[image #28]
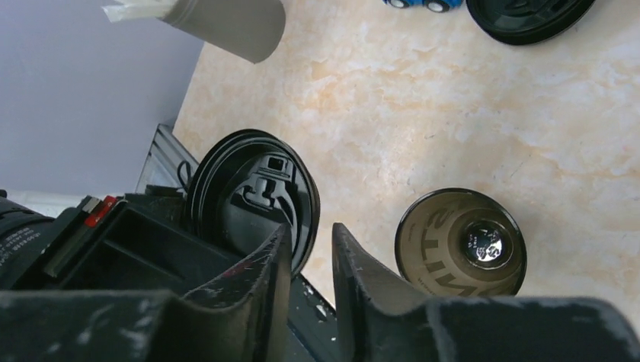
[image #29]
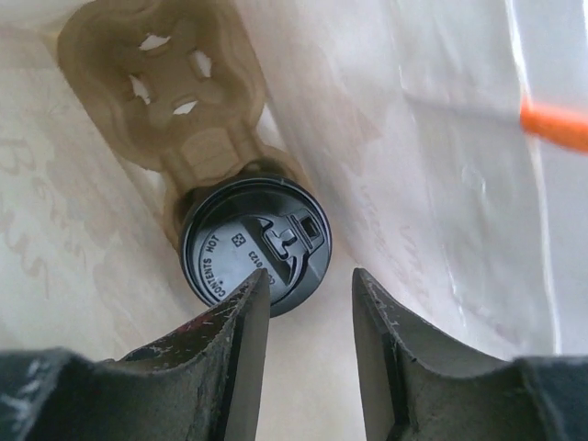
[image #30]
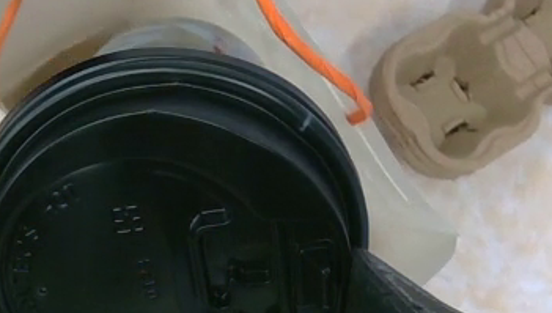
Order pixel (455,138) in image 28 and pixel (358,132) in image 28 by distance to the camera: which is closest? pixel (455,138) in image 28
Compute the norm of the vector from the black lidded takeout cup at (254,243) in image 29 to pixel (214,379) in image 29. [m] roughly 0.177 meters
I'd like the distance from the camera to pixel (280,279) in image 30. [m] roughly 0.142 meters
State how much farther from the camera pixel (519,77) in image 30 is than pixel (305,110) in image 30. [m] roughly 0.372 meters
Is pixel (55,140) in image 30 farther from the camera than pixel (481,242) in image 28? no
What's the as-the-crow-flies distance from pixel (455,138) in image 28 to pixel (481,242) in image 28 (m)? roughly 0.103 meters
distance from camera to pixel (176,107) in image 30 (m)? roughly 0.127 meters
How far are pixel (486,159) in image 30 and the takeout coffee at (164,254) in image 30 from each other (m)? roughly 0.389 meters
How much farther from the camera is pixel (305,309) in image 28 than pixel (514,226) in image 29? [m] 0.312 meters
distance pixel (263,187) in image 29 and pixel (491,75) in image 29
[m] roughly 0.161 meters
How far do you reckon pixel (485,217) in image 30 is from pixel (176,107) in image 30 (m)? roughly 0.478 meters
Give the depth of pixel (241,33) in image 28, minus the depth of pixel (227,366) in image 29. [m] 0.391 meters
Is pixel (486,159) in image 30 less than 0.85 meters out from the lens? yes
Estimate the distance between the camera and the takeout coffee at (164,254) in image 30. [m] roughly 0.137 meters
